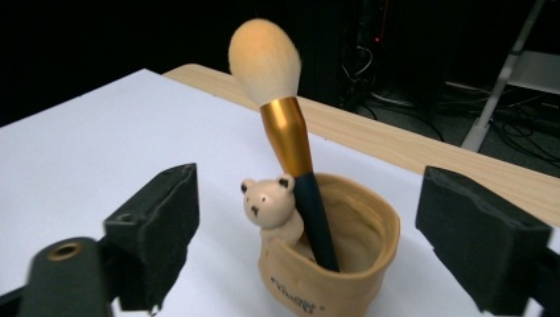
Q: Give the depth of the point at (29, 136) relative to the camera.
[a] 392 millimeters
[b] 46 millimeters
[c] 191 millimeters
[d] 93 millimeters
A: a
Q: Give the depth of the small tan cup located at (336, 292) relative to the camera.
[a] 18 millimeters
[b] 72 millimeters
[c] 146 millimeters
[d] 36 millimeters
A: c
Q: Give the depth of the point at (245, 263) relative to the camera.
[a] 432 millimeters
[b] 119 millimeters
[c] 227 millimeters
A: c
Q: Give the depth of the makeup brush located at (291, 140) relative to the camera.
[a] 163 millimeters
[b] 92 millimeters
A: a
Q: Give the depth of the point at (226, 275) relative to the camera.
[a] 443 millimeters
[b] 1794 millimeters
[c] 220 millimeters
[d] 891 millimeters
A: c
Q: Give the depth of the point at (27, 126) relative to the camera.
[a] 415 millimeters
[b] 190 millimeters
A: a
